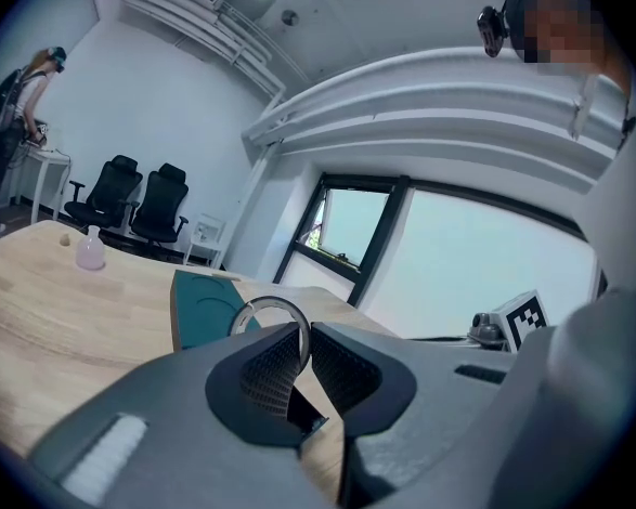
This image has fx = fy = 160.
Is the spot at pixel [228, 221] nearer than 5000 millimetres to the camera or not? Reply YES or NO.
YES
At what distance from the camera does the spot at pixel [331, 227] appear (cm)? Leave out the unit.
193.2
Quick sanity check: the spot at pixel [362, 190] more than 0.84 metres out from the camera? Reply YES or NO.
YES
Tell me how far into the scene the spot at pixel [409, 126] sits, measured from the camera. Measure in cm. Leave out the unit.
90.6
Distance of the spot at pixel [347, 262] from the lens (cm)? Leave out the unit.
178.0
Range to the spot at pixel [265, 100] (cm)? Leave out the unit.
187.4
